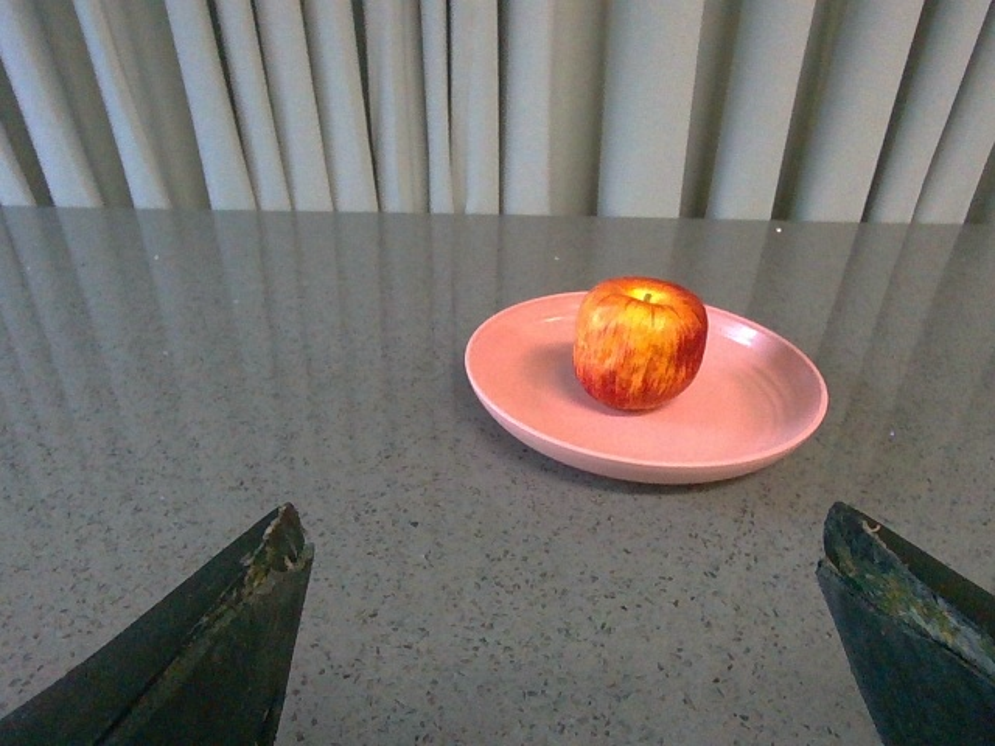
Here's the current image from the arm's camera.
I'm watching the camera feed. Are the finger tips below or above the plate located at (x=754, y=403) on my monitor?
below
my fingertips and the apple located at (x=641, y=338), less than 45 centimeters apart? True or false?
true
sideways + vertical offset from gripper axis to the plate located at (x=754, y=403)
13.7 centimeters to the right / 11.5 centimeters down
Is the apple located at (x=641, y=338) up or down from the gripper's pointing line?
down
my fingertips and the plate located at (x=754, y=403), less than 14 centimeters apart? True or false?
false
